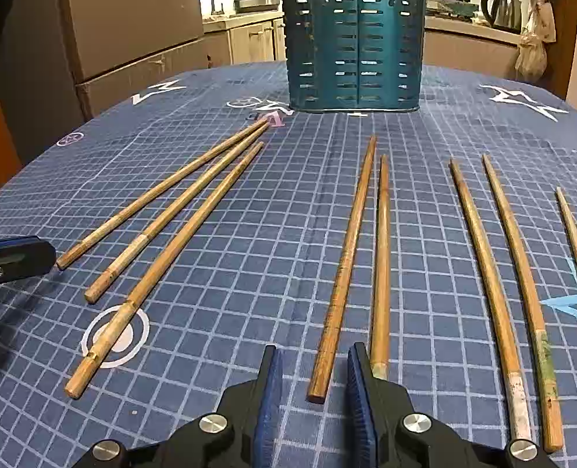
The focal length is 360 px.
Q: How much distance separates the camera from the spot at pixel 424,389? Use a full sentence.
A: Measured from the camera, the spot at pixel 424,389 is 0.114 m away.
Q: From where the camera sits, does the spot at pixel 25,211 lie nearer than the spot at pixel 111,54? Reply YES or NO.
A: YES
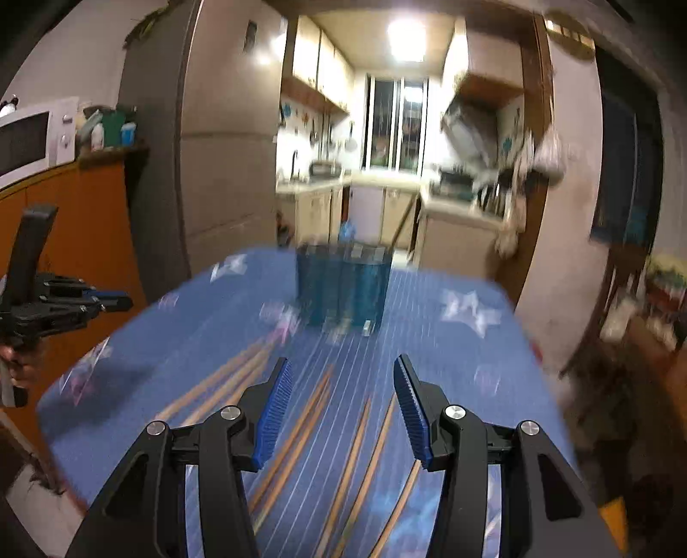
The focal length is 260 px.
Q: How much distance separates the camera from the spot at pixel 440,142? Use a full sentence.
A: Measured from the camera, the spot at pixel 440,142 is 2.718 m away.
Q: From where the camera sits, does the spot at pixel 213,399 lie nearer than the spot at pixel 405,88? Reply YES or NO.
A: YES
